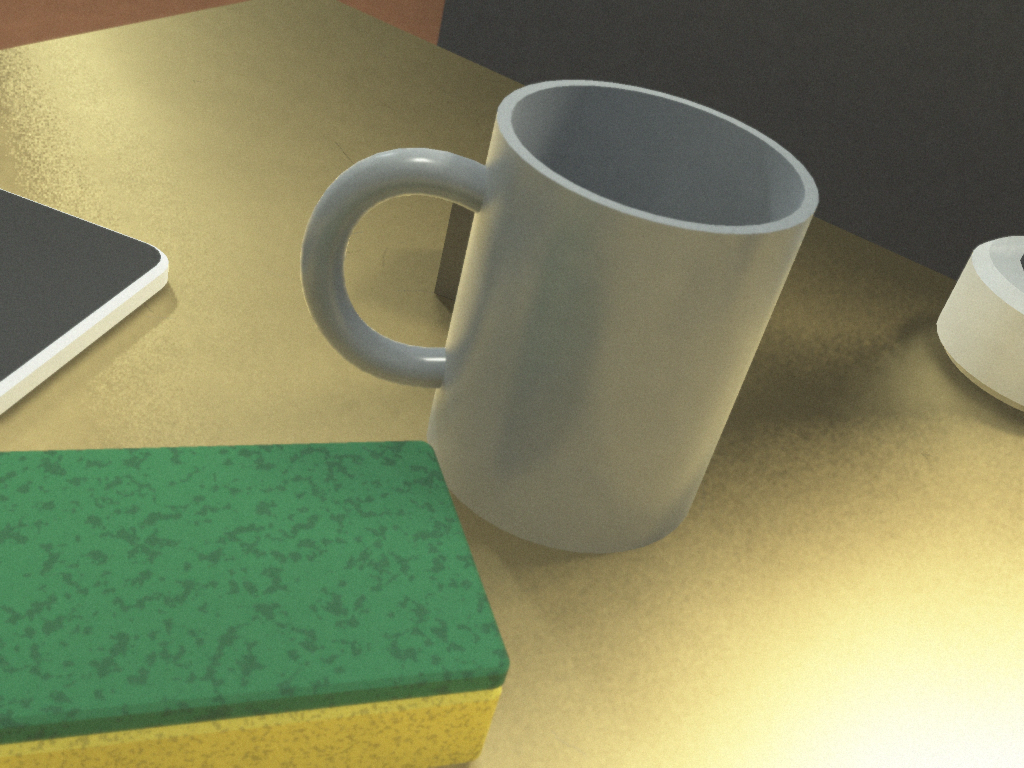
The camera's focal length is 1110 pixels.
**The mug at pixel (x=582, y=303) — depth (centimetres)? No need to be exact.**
22 cm

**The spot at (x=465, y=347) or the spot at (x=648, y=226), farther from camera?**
the spot at (x=465, y=347)

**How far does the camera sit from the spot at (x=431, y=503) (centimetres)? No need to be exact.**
22 cm

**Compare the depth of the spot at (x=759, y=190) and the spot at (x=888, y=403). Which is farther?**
the spot at (x=888, y=403)

